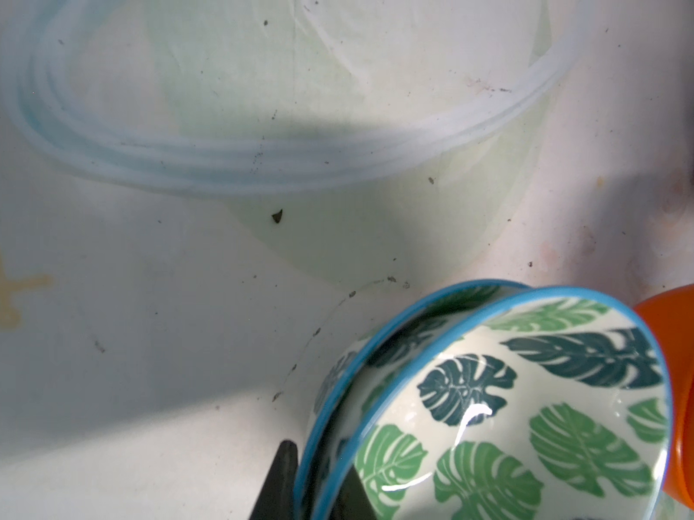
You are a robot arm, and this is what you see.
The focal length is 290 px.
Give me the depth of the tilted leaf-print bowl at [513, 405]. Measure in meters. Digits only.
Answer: 0.13
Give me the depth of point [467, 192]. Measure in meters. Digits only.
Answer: 0.15
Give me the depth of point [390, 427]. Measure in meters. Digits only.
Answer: 0.12
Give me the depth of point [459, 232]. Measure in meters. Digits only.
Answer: 0.15
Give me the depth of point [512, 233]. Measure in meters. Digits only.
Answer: 0.17
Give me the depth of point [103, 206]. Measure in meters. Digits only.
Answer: 0.09
